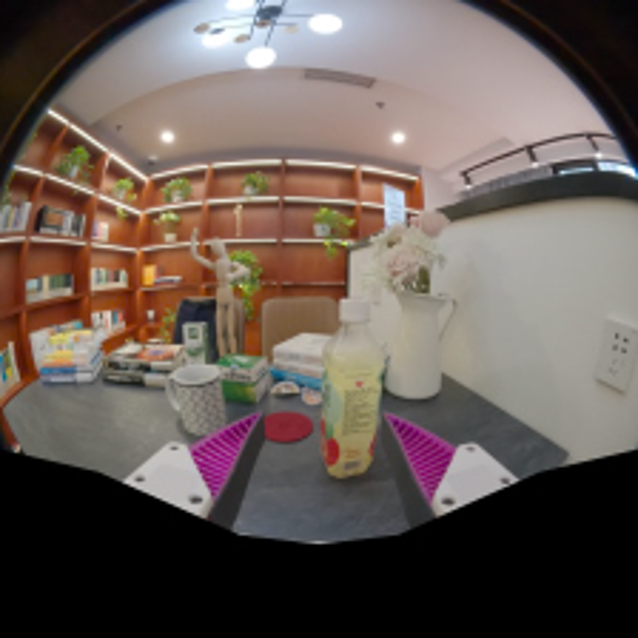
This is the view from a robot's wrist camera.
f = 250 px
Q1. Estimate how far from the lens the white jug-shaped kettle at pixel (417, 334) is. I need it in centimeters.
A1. 47

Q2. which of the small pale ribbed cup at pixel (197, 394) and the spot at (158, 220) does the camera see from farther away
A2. spot at (158, 220)

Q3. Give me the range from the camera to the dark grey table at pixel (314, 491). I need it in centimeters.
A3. 25

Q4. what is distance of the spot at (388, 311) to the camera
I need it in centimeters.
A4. 100

